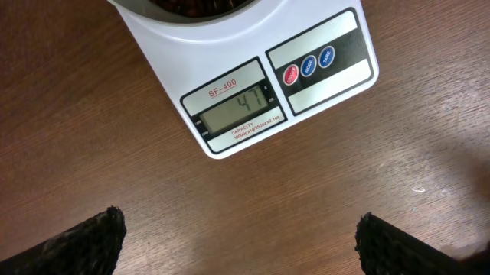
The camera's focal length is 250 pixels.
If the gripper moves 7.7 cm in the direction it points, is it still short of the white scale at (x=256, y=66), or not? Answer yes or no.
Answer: Yes
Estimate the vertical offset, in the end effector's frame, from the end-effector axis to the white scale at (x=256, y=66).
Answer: Up by 3.9 cm
